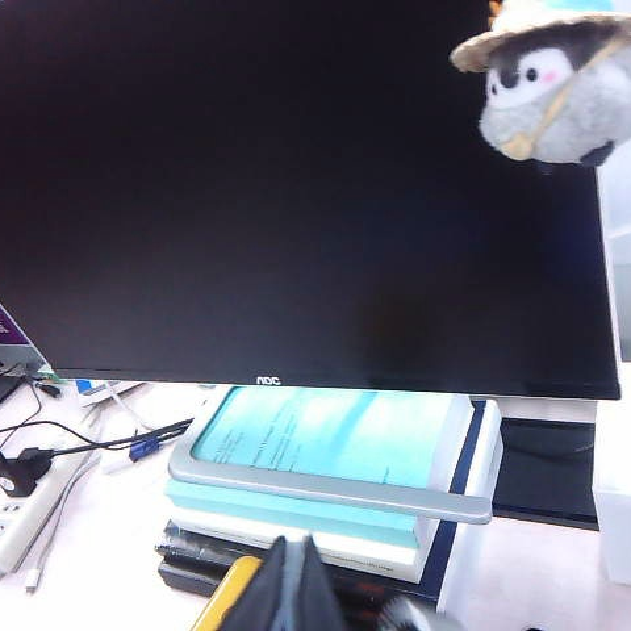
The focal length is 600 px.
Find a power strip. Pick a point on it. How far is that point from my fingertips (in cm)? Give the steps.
Where the fingertips would meet: pixel (293, 546), depth ≈ 9.6 cm
Power strip: pixel (1, 548), depth ≈ 66.6 cm
Ahead = object depth − fingertip depth = 66.6 − 9.6 = 57.0 cm
Right of the fingertips ≈ -37.7 cm
Down from the fingertips ≈ 22.4 cm
Distance = √(ahead² + right² + down²) = √(57.0² + (-37.7)² + 22.4²) = 71.9 cm
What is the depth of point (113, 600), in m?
0.609
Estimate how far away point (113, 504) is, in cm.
71.8
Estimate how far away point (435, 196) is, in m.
0.322
